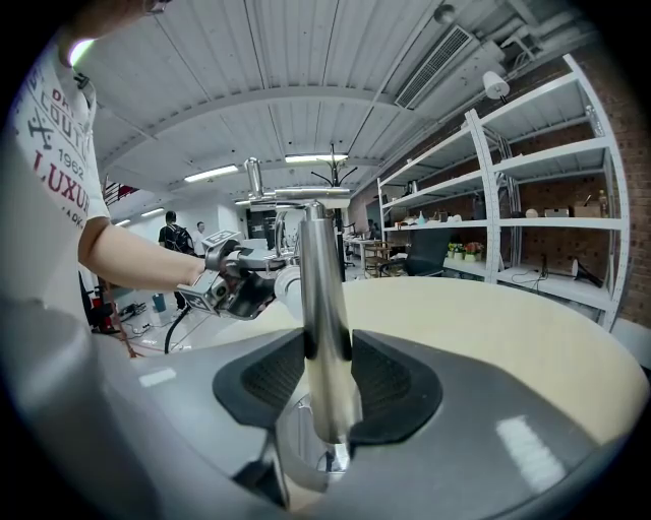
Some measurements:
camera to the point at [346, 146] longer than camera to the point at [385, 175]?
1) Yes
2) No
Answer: 2) No
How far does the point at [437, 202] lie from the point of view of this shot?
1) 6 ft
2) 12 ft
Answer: 1) 6 ft
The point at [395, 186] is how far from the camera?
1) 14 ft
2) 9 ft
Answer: 2) 9 ft
